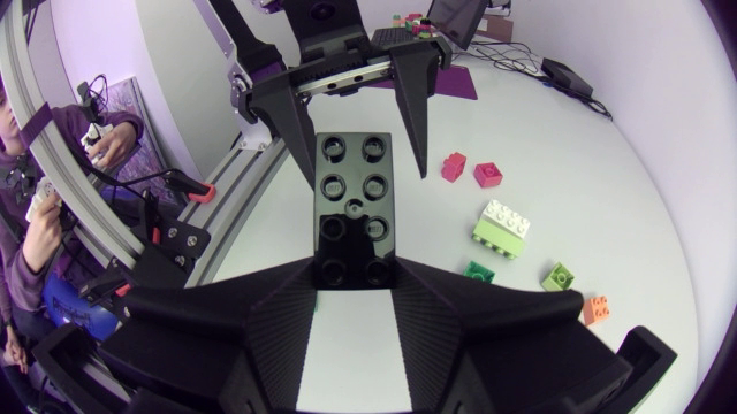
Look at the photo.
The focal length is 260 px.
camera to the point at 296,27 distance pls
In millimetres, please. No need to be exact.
roughly 143 millimeters
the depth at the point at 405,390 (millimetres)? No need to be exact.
roughly 187 millimeters
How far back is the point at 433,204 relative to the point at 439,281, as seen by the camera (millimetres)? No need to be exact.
roughly 271 millimeters
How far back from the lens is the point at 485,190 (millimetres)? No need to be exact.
roughly 351 millimeters
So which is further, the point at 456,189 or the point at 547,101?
the point at 547,101
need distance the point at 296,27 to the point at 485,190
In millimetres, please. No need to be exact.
roughly 323 millimeters
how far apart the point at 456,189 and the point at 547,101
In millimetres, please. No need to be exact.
roughly 523 millimeters
